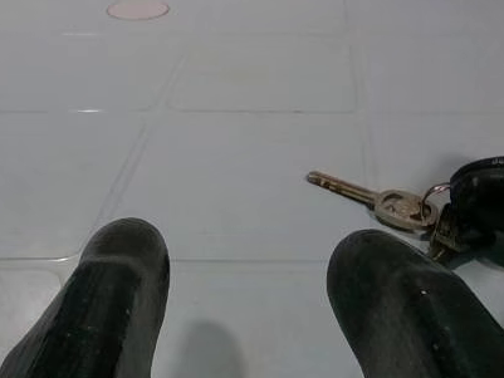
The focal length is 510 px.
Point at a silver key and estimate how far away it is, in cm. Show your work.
Location: (397, 206)
Edges: (310, 182), (436, 220)
Span in pixels = √((436 − 310)² + (220 − 182)²) = 132 px
True span ≈ 5.1 cm
Distance from the camera = focal length × true span ÷ span in pixels = 510 × 5.1 ÷ 132 = 19.7 cm
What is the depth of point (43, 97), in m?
0.28
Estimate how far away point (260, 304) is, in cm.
16.4
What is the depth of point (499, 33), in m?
0.34
